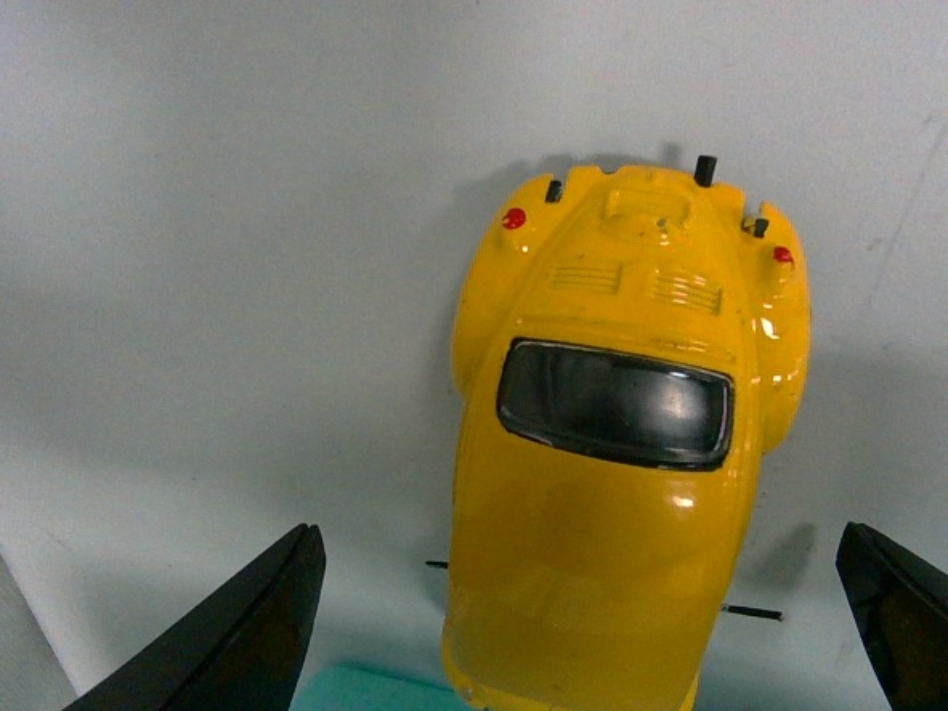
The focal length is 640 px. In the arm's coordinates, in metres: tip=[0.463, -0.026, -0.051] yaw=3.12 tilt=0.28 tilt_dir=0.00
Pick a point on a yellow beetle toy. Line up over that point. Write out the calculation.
Yellow beetle toy: pixel (616, 480)
Going straight down, the gripper lands at: (568, 529)
Gap right in the picture ≈ 0.008 m
Gap up in the picture ≈ 0.023 m
Picture right, in the arm's axes = (cos(yaw), sin(yaw)) = (cos(3.12), sin(3.12)) = (-1.000, 0.022)
Picture up, in the arm's axes = (-sin(yaw), cos(yaw)) = (-0.022, -1.000)
Move = gap right × picture right + gap up × picture up = 0.008 × (-1.000, 0.022) + 0.023 × (-0.022, -1.000) = (-0.009, -0.023) m
Goal = tip + move = (0.463, -0.026) + (-0.009, -0.023) = (0.454, -0.049) m
Length of the move = √((-0.009)² + (-0.023)²) = 0.025 m
Lined up before moving (within 0.02 m)? 0.025 ≥ 0.02, so no
